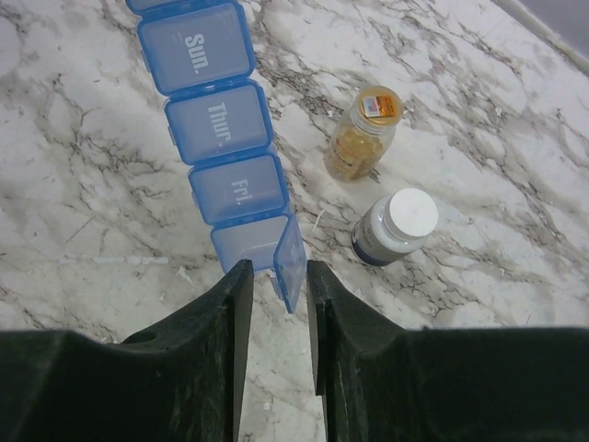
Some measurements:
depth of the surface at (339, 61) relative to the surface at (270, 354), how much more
Around 107 millimeters

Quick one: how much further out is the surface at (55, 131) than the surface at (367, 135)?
Around 50 millimeters

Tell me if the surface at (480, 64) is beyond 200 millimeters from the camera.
Yes

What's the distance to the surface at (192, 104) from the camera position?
Around 141 millimeters

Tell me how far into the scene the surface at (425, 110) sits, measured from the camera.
Around 407 millimeters

